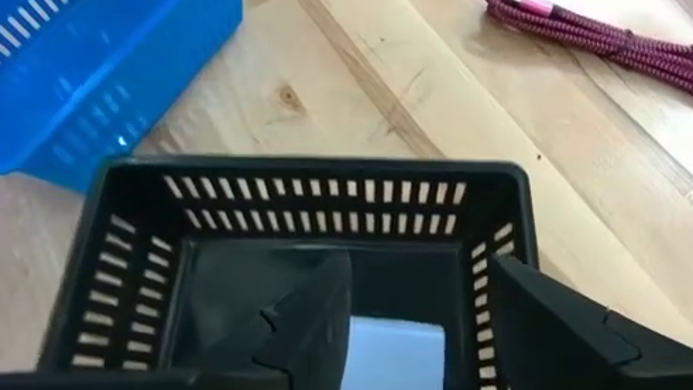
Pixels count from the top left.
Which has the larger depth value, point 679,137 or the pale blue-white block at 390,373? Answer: point 679,137
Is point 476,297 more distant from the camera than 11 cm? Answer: yes
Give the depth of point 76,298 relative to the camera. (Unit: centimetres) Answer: 15.3 cm
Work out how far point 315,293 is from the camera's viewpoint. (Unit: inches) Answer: 3.3 in
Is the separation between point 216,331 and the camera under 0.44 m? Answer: yes
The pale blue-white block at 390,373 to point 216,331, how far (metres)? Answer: 0.078 m
